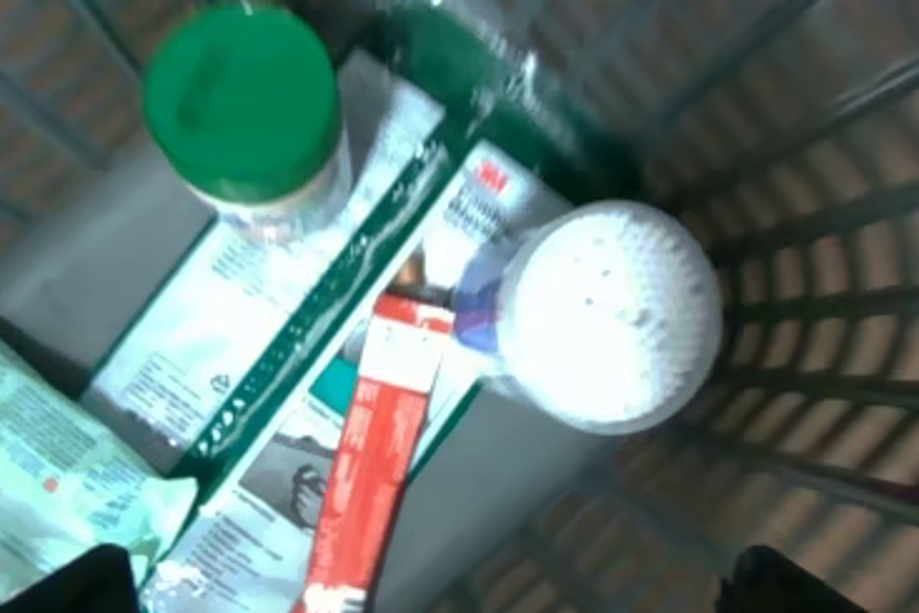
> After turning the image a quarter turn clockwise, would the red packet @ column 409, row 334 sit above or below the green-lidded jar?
Below
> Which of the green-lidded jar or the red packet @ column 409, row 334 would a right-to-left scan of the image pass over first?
The red packet
